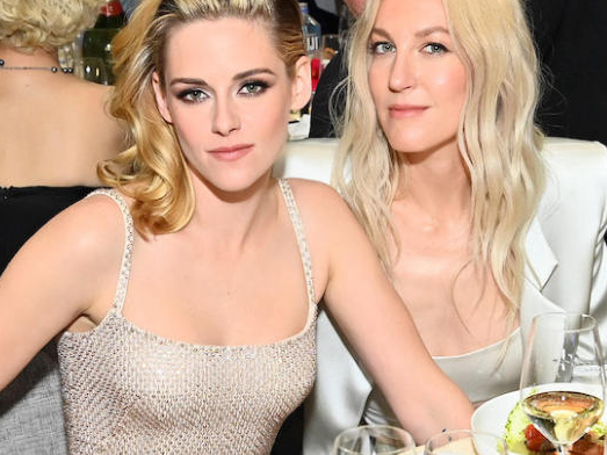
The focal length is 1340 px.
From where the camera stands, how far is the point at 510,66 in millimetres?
2429

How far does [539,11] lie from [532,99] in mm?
559

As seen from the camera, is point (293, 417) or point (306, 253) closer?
point (306, 253)

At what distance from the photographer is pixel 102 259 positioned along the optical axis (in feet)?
6.40

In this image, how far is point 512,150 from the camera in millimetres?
2451

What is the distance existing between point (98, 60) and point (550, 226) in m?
1.63

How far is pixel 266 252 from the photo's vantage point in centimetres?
212

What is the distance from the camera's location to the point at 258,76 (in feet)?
6.60

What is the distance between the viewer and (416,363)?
2058mm

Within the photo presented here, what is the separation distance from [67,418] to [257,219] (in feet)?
1.38

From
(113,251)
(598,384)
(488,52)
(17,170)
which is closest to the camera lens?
(598,384)

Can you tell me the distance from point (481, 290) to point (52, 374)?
796mm

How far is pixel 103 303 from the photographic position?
1.97m

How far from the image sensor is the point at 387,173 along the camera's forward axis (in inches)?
97.2

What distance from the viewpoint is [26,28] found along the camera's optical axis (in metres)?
3.14

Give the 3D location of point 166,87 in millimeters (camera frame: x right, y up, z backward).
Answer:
(-206, 211, -2028)

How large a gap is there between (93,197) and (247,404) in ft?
1.27

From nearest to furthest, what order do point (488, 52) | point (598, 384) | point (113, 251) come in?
point (598, 384), point (113, 251), point (488, 52)

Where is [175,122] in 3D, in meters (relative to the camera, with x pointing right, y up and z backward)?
(-0.19, 0.16, -2.03)

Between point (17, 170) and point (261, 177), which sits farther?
point (17, 170)

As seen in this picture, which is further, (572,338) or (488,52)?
(488,52)

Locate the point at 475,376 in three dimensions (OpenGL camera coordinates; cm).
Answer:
(30, -26, -237)

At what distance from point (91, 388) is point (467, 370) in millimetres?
705
